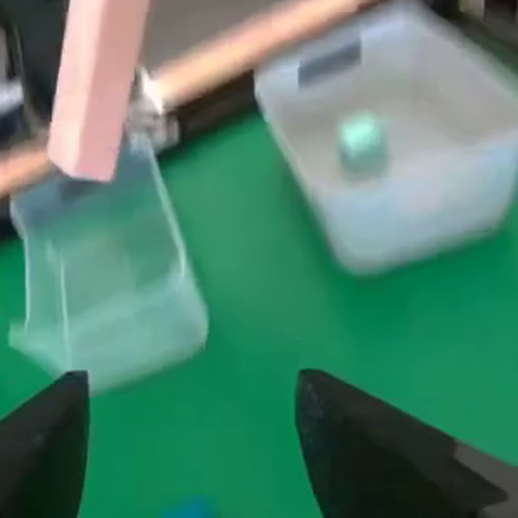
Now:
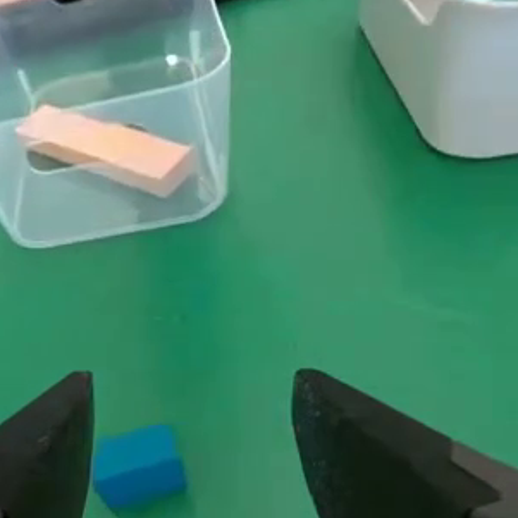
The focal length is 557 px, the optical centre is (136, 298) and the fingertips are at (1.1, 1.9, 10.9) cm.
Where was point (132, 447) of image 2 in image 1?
[177, 515]
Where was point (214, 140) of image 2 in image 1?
[193, 309]
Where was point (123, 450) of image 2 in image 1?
[171, 517]
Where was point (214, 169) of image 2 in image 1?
[197, 322]
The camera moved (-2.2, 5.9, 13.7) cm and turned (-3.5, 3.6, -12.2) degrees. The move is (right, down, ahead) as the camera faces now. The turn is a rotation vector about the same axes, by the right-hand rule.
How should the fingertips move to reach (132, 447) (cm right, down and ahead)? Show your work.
Match in image 1: (177, 515)
Lens distortion: small, but the shift is too small to rely on once the turn is undone
Estimated depth ≈ 19.5 cm
Right of the camera = (x − centre x) × depth / focal length = (132 − 136) × 19.5 / 557 = -0.1 cm
Down from the camera = (y − centre y) × depth / focal length = (447 − 298) × 19.5 / 557 = 5.2 cm
From the fingertips = (right, down, depth) − fingertips = (-0.1, 5.2, 19.5) − (1.1, 1.9, 10.9) = (-1.2, 3.3, 8.6) cm
Would the fingertips close on that exact spot? no
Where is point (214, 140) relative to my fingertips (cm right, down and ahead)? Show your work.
Match in image 1: (193, 309)
Lens distortion: small
Without the rotation = (193, 309) rotated by (3.5, -3.6, 12.2) degrees = (158, 283)
Shift in y = 283 − 140 = 143 px
Pixels from centre = 283 − 298 = -15 px
Depth = (focal length × move down − pixels from centre × move ahead) / shift = (557 × 5.9 − (-15) × 13.7) / 143 = (3286.3 − (-205.5)) / 143 = 3491.8 / 143 = 24.4 cm
Right of the camera = (x − centre x) × depth / focal length = (214 − 136) × 24.4 / 557 = 3.4 cm
Down from the camera = (y − centre y) × depth / focal length = (140 − 298) × 24.4 / 557 = -6.9 cm
From the fingertips = (right, down, depth) − fingertips = (3.4, -6.9, 24.4) − (1.1, 1.9, 10.9) = (2.3, -8.8, 13.5) cm
Would the fingertips close on that exact spot? no
